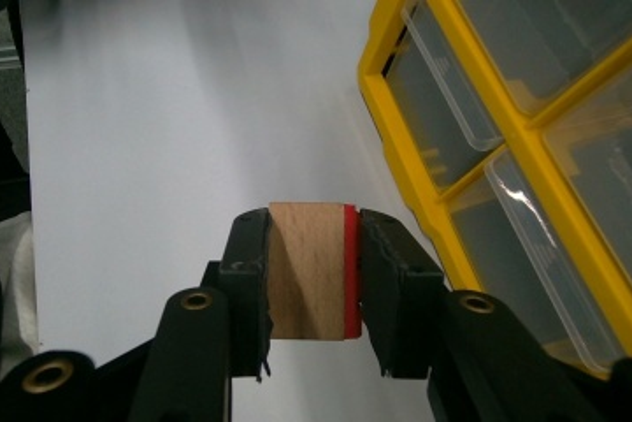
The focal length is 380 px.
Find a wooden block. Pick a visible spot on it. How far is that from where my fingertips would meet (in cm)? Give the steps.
Where the fingertips would meet: at (305, 233), depth ≈ 11.2 cm
Wooden block: at (308, 229), depth ≈ 9.1 cm
Forward = object depth - fingertip depth = 9.1 - 11.2 = -2.1 cm
Right of the fingertips ≈ -0.1 cm
Down from the fingertips ≈ -0.2 cm
Distance = √(forward² + right² + down²) = √((-2.1)² + (-0.1)² + (-0.2)²) = 2.1 cm
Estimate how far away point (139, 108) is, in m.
0.315
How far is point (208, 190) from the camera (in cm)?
29.5
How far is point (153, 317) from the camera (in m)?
0.258
